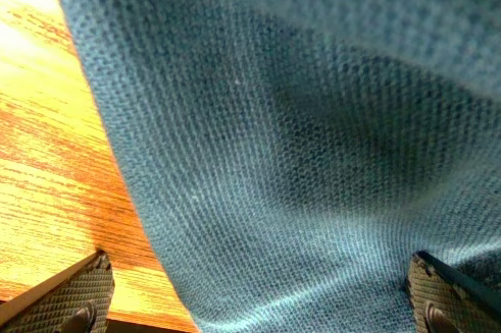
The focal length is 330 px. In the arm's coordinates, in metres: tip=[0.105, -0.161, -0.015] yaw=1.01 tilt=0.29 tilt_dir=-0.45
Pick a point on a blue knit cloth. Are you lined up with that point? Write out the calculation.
Blue knit cloth: pixel (342, 105)
Going straight down, the gripper lands at: (260, 267)
Error right in the image ~ 0.015 m
Error up in the image ~ 0.055 m
Image right, in the arm's axes = (cos(yaw), sin(yaw)) = (cos(1.01), sin(1.01)) = (0.532, 0.847)
Image up, in the arm's axes = (-sin(yaw), cos(yaw)) = (-0.847, 0.532)
Move = error right * image right + error up * image up = 0.015 * (0.532, 0.847) + 0.055 * (-0.847, 0.532) = (-0.039, 0.042) m
Target = tip + move = (0.105, -0.161) + (-0.039, 0.042) = (0.066, -0.119) m
Distance to move = sqrt((-0.039)**2 + 0.042**2) = 0.057 m
Lined up (within 0.02 m)? 0.057 >= 0.02, so no
